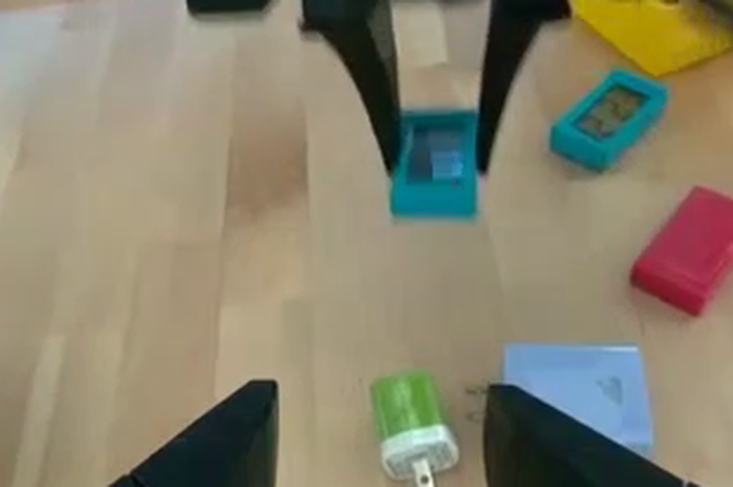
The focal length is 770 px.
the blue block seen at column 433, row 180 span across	3.3 cm
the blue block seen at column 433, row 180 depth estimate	30.9 cm
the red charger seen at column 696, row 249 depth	34.9 cm
